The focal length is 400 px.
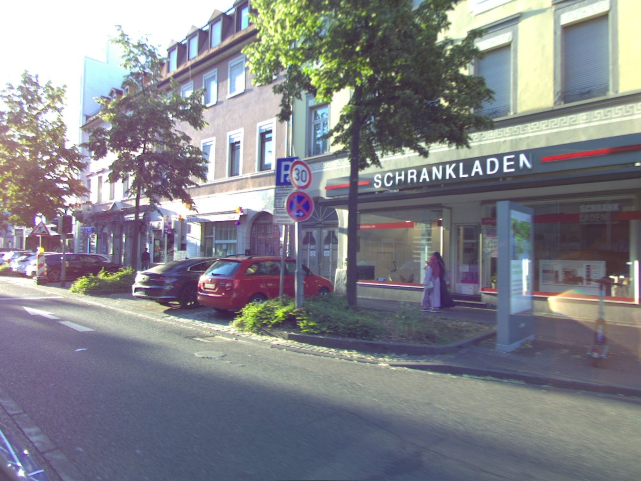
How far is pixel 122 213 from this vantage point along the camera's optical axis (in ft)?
94.0

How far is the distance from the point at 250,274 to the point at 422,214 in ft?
20.9

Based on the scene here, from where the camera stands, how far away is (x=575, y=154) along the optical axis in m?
9.07

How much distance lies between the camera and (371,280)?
620 inches

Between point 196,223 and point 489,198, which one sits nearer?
point 489,198

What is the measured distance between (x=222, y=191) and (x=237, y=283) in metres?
12.3

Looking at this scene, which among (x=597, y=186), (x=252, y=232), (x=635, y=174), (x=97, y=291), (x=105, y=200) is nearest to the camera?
(x=635, y=174)

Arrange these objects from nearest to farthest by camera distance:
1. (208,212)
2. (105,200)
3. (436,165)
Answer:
1. (436,165)
2. (208,212)
3. (105,200)

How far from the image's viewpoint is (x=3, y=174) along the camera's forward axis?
24813mm

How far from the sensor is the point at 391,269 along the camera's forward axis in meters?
14.1

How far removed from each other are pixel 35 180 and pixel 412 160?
2292cm

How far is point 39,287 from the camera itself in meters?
17.4

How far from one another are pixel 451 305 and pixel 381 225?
4.18m

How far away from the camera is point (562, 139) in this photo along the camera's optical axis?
10.5 meters

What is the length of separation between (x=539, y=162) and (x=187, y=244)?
18.5 m

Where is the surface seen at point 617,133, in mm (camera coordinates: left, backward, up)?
(-7218, -9719, 2525)

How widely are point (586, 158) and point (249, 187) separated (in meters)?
13.9

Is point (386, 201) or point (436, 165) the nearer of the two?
point (436, 165)

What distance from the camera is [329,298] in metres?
9.85

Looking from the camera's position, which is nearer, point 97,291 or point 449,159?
point 449,159

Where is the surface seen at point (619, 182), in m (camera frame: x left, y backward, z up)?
(-6.70, -8.94, 1.25)

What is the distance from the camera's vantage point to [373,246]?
52.6 feet

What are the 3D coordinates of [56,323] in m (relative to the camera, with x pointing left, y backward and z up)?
(5.66, -8.57, -1.72)
